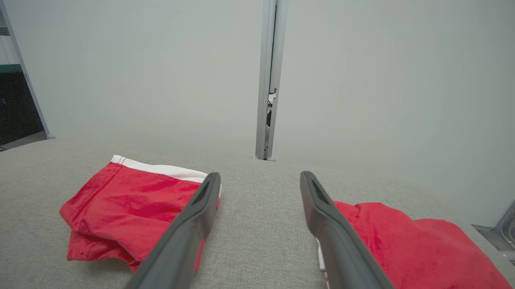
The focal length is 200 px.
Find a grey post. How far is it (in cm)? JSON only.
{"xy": [265, 79], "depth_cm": 53.6}
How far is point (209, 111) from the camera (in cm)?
60.2
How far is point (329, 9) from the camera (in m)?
0.45
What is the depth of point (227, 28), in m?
0.50
